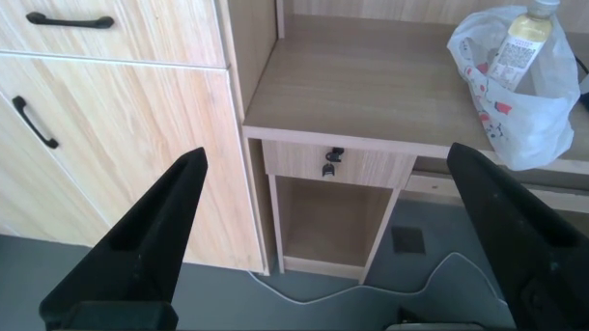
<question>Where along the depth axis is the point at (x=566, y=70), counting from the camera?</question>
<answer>I'd say 20.1 in.</answer>
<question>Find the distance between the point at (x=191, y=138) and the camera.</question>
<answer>22.1 in from the camera.</answer>
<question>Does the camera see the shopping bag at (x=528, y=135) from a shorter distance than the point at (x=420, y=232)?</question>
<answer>yes</answer>
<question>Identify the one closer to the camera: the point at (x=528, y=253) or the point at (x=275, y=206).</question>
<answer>The point at (x=528, y=253) sits closer.</answer>
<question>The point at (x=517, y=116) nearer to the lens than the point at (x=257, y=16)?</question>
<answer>yes</answer>
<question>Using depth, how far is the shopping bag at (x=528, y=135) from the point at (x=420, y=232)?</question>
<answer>That's roughly 27.1 in.</answer>
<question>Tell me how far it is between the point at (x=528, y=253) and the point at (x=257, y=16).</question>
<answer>Best guess: 22.1 in.</answer>
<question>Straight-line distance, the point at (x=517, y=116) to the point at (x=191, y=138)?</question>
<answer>Roughly 20.2 in in a straight line.</answer>
